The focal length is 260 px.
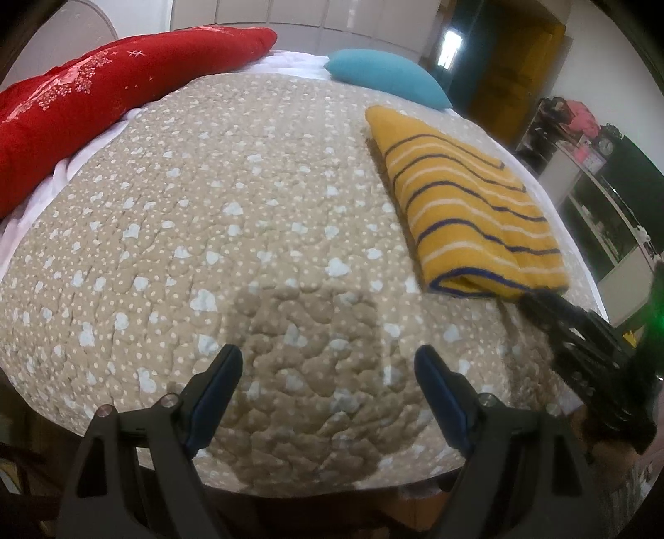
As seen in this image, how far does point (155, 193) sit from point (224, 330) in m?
0.164

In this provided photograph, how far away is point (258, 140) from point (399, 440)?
1.118ft

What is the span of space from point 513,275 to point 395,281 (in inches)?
3.95

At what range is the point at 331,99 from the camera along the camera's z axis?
0.440 m

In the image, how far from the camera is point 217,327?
13.7 cm

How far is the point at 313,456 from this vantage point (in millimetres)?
119

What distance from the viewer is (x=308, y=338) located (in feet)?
0.486

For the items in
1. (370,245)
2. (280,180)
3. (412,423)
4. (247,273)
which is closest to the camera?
(412,423)

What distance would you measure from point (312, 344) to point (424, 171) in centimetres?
17.2

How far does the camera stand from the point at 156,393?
10.8 centimetres

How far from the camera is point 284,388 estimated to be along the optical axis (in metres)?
0.130

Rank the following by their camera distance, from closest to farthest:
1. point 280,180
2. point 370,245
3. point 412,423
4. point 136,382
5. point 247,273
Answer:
point 136,382, point 412,423, point 247,273, point 370,245, point 280,180

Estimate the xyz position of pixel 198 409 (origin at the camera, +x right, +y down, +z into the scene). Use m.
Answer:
(-0.041, 0.042, 0.066)

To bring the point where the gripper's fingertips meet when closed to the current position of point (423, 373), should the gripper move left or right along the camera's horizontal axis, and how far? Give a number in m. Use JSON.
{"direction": "right", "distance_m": 0.040}

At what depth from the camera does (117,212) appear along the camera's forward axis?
169mm

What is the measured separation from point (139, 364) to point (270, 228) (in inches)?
5.51

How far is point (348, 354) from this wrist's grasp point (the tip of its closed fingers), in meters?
0.024

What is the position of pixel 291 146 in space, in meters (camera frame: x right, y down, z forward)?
(-0.046, -0.161, 0.284)

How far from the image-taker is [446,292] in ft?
0.612

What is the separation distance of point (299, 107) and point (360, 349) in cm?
42.0

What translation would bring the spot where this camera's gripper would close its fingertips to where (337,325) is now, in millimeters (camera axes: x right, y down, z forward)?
(6, -5, 26)

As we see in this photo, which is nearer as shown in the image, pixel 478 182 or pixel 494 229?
pixel 494 229

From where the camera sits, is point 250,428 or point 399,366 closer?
point 250,428

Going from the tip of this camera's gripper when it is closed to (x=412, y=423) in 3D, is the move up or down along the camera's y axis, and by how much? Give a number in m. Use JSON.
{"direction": "down", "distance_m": 0.057}

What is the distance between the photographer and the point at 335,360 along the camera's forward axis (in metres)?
0.144

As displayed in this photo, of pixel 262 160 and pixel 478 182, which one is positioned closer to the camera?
pixel 478 182

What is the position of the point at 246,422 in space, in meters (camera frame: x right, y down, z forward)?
(-0.045, 0.080, 0.117)
